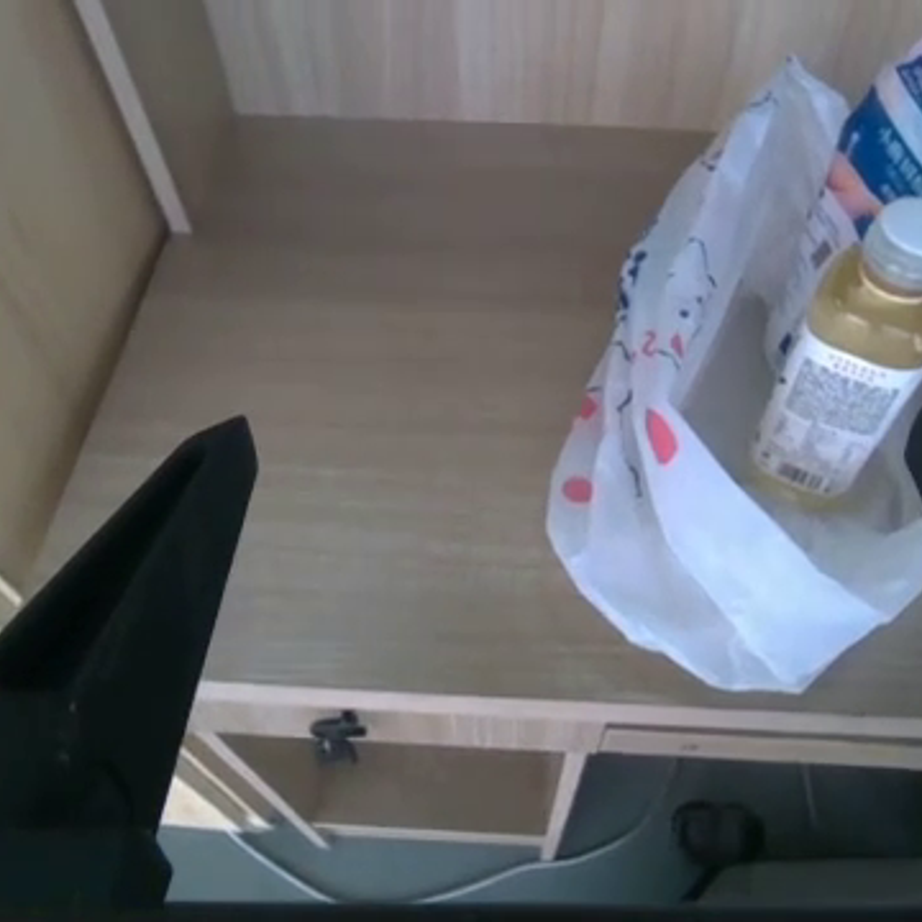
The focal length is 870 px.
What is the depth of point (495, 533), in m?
0.466
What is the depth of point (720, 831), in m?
1.023
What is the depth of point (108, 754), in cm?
8.6
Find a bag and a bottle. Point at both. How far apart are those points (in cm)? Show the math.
Bag: pixel (746, 587), depth ~ 38.8 cm
Bottle: pixel (866, 347), depth ~ 38.5 cm
Offset in the image plane ~ 12.1 cm
Depth offset = 38.8 - 38.5 = 0.3 cm
Total distance = sqrt(offset in the image plane**2 + depth offset**2) = sqrt(12.1**2 + 0.3**2) = 12.1 cm
